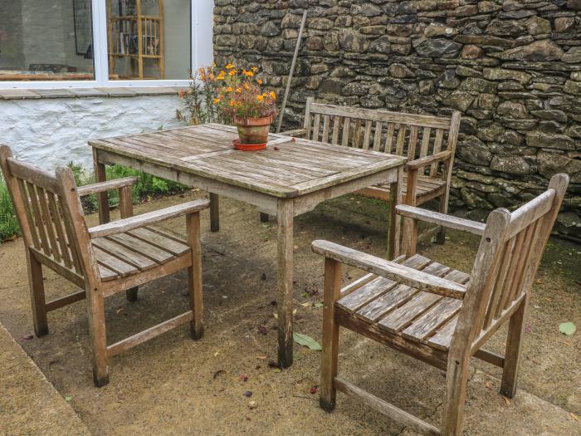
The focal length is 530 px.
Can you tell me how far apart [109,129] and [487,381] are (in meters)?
4.73

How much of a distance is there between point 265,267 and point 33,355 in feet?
5.25

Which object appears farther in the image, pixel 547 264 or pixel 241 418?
pixel 547 264

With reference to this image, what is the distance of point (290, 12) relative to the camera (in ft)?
19.1

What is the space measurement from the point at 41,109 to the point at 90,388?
372cm

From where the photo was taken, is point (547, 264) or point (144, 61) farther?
point (144, 61)

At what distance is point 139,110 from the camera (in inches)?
238

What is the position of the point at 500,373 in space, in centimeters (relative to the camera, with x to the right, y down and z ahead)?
(103, 76, 262)

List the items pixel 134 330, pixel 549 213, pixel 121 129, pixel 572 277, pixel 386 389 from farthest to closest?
pixel 121 129
pixel 572 277
pixel 134 330
pixel 386 389
pixel 549 213

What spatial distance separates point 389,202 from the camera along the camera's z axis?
3.35 m

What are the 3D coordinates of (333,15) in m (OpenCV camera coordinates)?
(0.44, -2.08, 5.48)

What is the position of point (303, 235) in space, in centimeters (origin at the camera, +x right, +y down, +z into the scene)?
(11, 15, 449)

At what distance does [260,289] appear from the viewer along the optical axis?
348cm

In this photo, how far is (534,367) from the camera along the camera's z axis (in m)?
2.67

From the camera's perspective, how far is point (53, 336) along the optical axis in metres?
2.89

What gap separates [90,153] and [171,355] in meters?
3.64

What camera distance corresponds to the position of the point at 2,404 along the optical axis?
2.29 metres

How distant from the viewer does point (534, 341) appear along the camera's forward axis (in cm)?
291

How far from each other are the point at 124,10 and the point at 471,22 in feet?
12.4

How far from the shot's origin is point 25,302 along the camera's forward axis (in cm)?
328

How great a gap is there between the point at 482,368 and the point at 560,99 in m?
2.48

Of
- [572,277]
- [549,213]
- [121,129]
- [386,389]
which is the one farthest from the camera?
[121,129]

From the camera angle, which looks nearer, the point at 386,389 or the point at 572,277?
the point at 386,389
